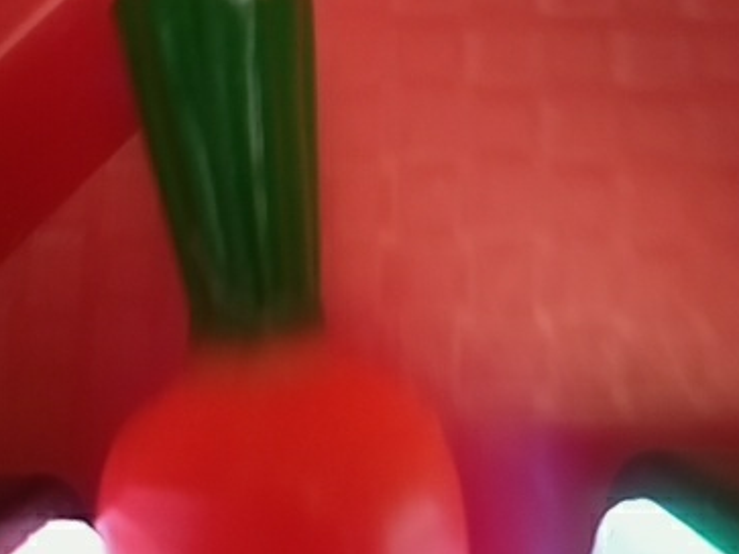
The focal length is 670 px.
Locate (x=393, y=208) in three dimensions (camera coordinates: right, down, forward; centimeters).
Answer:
(0.3, -0.9, 9.1)

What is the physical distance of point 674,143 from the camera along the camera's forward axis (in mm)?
95

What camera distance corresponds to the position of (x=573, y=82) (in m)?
0.096

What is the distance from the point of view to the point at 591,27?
0.317 ft

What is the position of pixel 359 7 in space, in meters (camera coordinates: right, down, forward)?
(-0.001, -0.039, 0.096)

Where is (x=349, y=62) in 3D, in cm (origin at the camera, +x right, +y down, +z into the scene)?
(-0.3, -3.0, 9.5)

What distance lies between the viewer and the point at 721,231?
0.308 ft

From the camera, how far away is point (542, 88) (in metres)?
0.096

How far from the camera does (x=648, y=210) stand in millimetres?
94

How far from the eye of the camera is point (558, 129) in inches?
3.74

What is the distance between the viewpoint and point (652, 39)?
0.317 feet

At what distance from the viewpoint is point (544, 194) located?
0.094 m
